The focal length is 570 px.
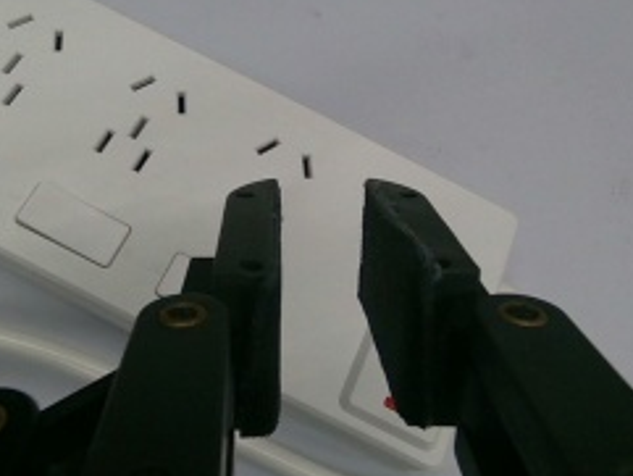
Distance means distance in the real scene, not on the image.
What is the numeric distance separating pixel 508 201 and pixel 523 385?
0.532 ft

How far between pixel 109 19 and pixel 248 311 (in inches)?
5.53

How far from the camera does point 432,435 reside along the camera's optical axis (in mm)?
156

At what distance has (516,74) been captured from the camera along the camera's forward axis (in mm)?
238

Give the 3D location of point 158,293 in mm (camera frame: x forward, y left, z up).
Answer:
(154, 43, -15)

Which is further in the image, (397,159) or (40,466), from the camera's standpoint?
(397,159)

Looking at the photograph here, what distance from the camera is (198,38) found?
212mm

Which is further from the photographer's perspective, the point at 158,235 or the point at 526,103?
the point at 526,103

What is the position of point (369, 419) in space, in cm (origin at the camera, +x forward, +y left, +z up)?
(15.5, -1.4, -4.8)

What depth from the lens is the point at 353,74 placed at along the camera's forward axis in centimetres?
22.0

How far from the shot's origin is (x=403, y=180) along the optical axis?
182 millimetres

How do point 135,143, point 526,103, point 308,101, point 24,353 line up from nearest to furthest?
1. point 24,353
2. point 135,143
3. point 308,101
4. point 526,103

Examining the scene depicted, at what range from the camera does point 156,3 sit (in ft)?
0.699

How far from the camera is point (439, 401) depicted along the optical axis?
8.4cm

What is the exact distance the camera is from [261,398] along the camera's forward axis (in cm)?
8.4

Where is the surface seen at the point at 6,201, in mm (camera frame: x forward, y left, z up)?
(153, 86, 10)

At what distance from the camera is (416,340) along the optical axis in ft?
0.275

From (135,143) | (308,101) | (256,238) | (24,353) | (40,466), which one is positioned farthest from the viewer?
(308,101)

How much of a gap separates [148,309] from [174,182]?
9.6 centimetres

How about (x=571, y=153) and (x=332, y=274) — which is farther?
(x=571, y=153)

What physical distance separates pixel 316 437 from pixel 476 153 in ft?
0.395

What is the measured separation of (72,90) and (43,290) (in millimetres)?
62
